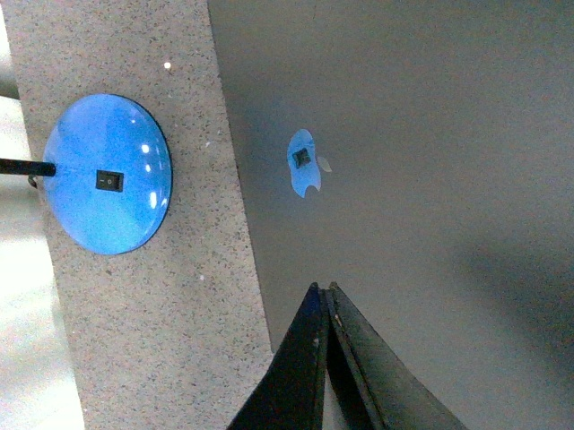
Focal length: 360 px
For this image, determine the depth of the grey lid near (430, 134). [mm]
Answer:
216 mm or so.
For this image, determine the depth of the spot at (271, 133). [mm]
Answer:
257 mm or so.
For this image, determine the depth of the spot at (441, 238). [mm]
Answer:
219 mm or so.
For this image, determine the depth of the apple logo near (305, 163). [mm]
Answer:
249 mm or so.
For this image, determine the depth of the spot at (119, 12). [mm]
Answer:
302 mm or so.
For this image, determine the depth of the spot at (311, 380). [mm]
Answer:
64 mm or so.
